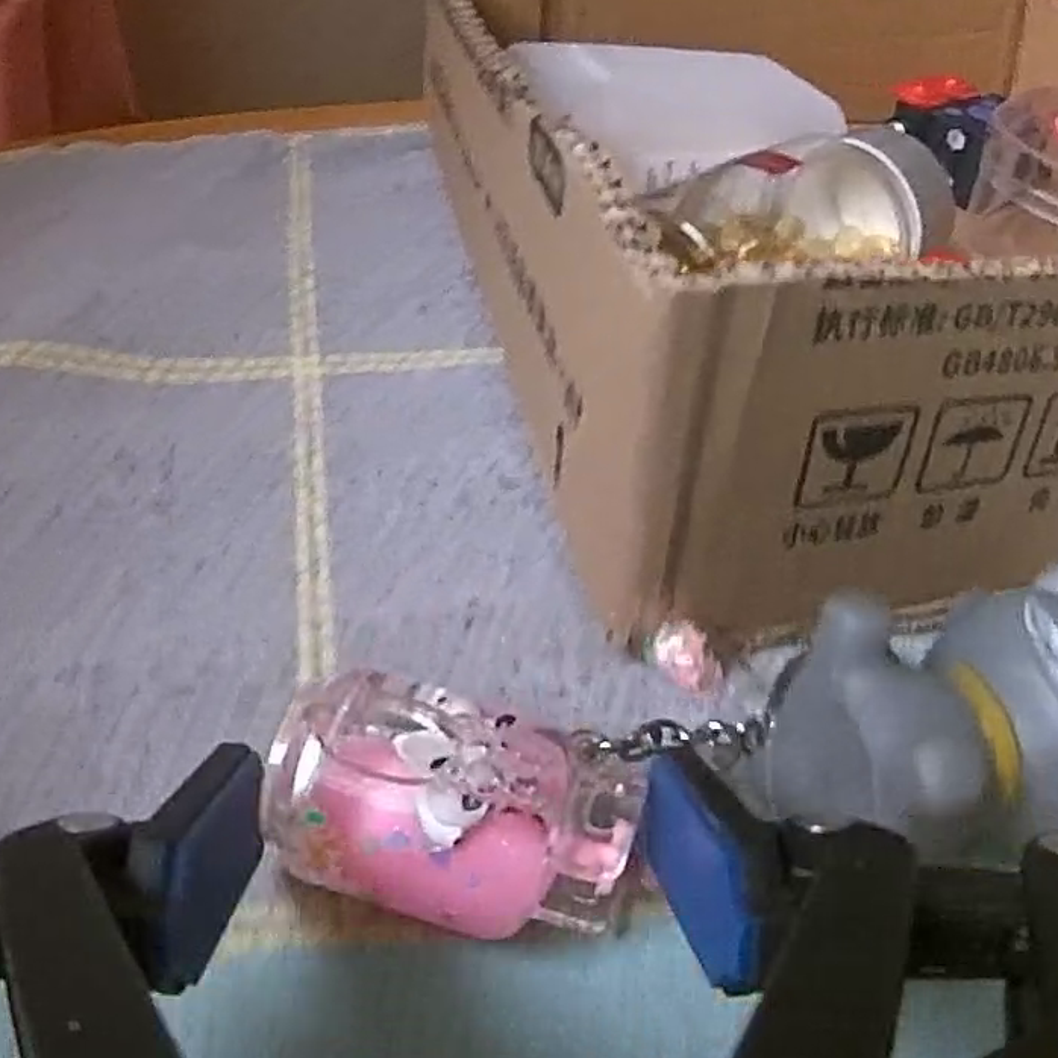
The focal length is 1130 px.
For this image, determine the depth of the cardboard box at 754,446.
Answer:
The distance from the camera to the cardboard box at 754,446 comes out to 6.7 inches.
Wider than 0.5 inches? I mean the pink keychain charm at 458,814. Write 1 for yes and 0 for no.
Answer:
1
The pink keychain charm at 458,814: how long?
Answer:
The longest side of the pink keychain charm at 458,814 is approximately 1.8 inches.
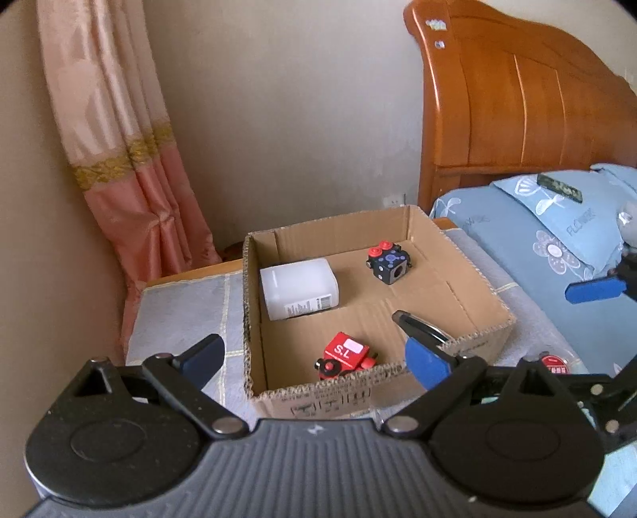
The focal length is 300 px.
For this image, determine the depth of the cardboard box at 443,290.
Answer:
The distance from the camera to the cardboard box at 443,290 comes out to 14.0 inches.
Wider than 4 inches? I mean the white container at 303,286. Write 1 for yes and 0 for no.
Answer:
0
